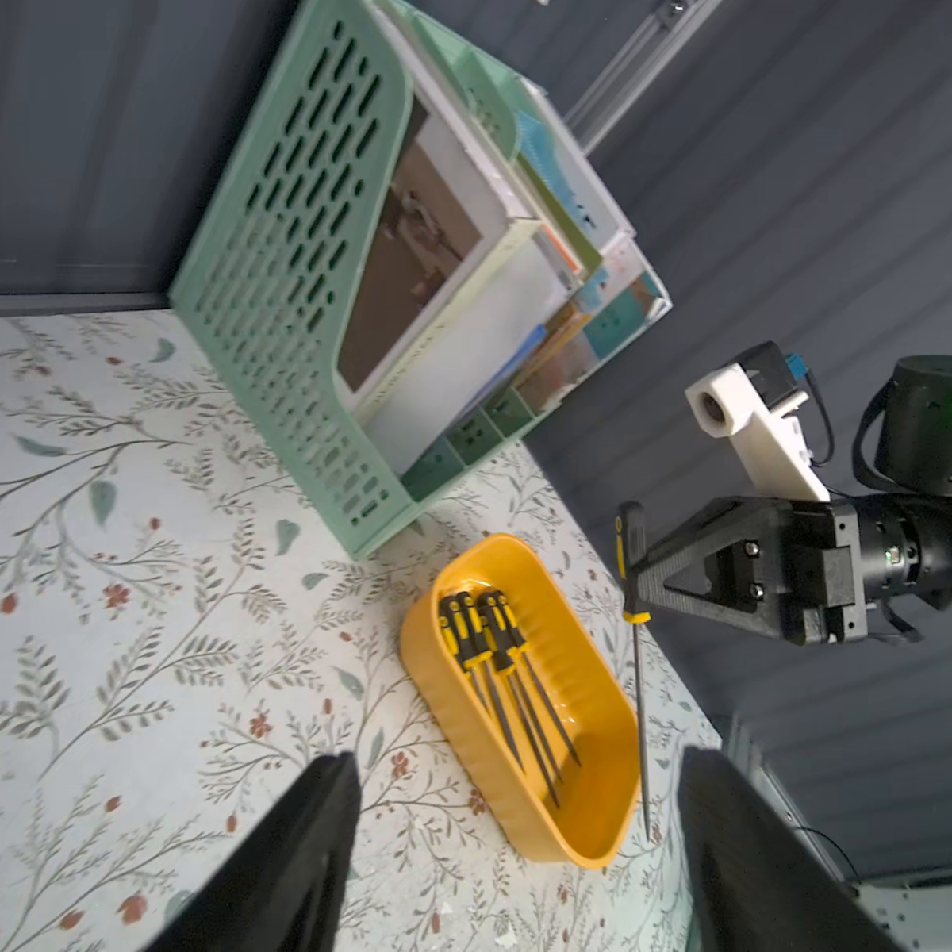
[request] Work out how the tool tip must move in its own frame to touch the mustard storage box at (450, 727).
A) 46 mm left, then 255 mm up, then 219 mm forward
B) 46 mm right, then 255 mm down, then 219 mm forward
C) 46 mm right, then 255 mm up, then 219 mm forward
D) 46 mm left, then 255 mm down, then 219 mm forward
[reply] D
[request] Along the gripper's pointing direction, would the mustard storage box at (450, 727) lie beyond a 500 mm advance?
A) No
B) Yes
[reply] A
